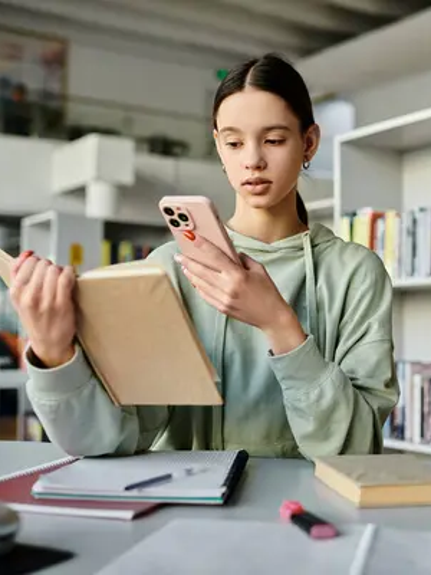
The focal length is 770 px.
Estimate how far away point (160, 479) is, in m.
0.84
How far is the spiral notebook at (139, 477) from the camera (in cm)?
83.4
